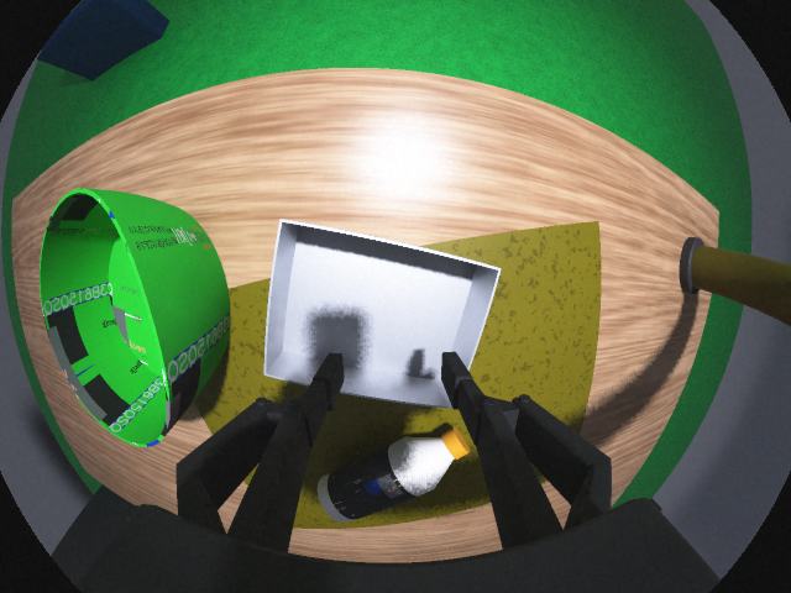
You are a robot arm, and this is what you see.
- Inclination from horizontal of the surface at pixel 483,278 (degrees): 90
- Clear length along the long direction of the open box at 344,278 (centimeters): 14.7
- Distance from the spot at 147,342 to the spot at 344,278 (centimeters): 24.2
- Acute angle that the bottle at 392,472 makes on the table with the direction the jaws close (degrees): 35
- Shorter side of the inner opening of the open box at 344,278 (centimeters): 11.1
